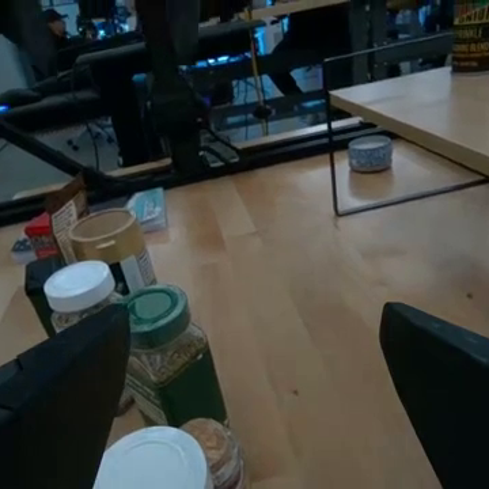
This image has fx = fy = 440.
Input: By how much should the gripper move forward to bring its tips level with the white-lidded jar at <156, 459> (centimetres)?
Output: 2.6 centimetres
Input: What's the horizontal offset of the white-lidded jar at <156, 459> from the tool tip in this view (centimetres)?
Output: 3.0 centimetres to the left
Input: how about the white-lidded jar at <156, 459>, up or down from the tool axis in the gripper cam?
Output: down
